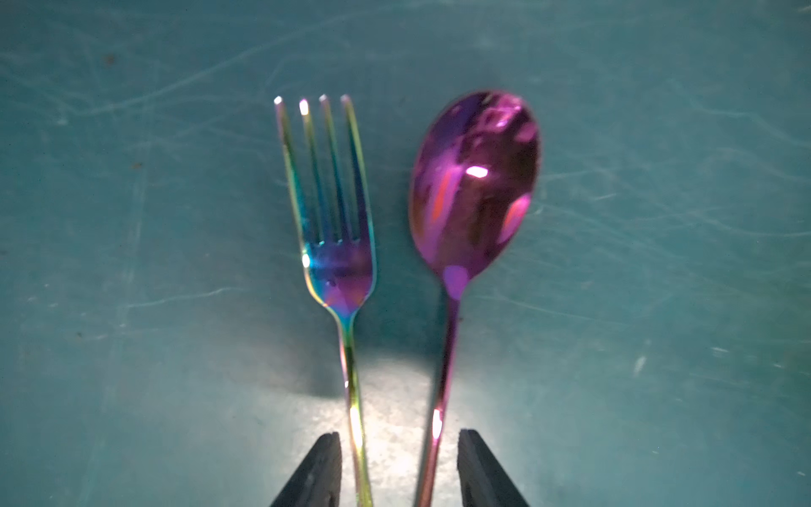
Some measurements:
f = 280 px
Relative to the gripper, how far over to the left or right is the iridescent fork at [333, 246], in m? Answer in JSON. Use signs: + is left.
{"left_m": 0.023}
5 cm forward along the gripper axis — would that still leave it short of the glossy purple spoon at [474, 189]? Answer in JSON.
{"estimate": false}
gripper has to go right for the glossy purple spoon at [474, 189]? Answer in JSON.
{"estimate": true}
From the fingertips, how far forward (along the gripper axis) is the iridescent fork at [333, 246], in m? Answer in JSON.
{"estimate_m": 0.025}
